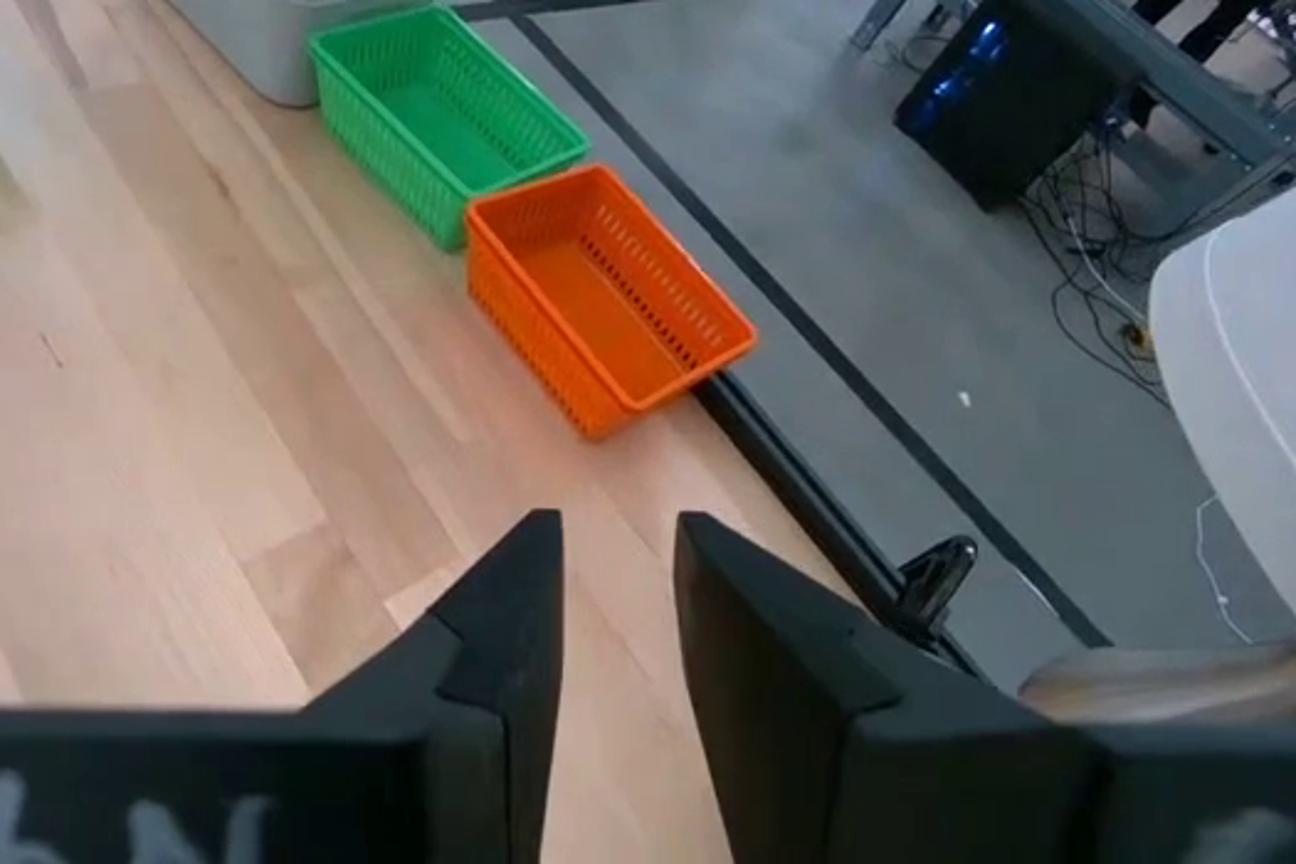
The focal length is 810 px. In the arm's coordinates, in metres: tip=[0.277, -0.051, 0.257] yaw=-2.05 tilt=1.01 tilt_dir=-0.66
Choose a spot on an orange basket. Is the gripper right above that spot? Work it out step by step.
Orange basket: pixel (606, 307)
Going straight down, the gripper lands at: (375, 844)
Offset right in the image ≈ 0.107 m
Offset up in the image ≈ 0.315 m
Image right, in the arm's axes = (cos(yaw), sin(yaw)) = (cos(-2.05), sin(-2.05)) = (-0.461, -0.887)
Image up, in the arm's axes = (-sin(yaw), cos(yaw)) = (0.887, -0.461)
Move = offset right × image right + offset up × image up = 0.107 × (-0.461, -0.887) + 0.315 × (0.887, -0.461) = (0.230, -0.240) m
Goal = tip + move = (0.277, -0.051) + (0.230, -0.240) = (0.507, -0.291) m
Length of the move = √(0.230² + (-0.240)²) = 0.332 m
Lined up (within 0.02 m)? 0.332 ≥ 0.02, so no
